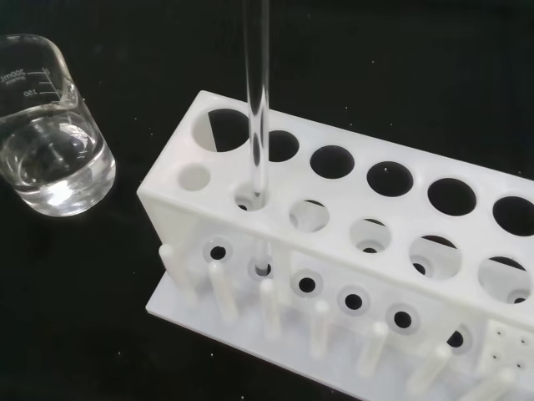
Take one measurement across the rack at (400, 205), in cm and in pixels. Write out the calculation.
Real size ≈ 13.2 cm
Opposite edges: (312, 379), (378, 138)
Size in the image = √((378 - 312)² + (379 - 138)²) = 250 px
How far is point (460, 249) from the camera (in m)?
0.218
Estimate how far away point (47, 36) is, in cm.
43.2
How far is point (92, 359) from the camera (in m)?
0.289
